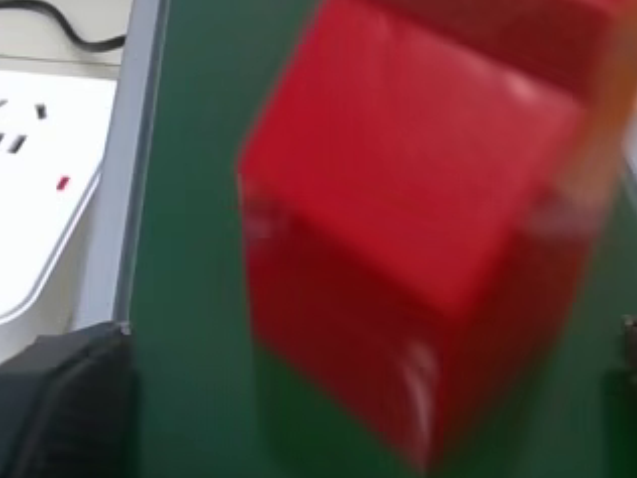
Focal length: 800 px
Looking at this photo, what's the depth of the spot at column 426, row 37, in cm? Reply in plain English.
Around 8.5 centimetres.

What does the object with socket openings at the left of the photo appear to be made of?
It appears to be made of hard plastic.

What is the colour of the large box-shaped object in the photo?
Red

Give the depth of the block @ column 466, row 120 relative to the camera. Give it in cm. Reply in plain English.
That's 8.2 centimetres.

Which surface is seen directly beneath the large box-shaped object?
The dark green surface

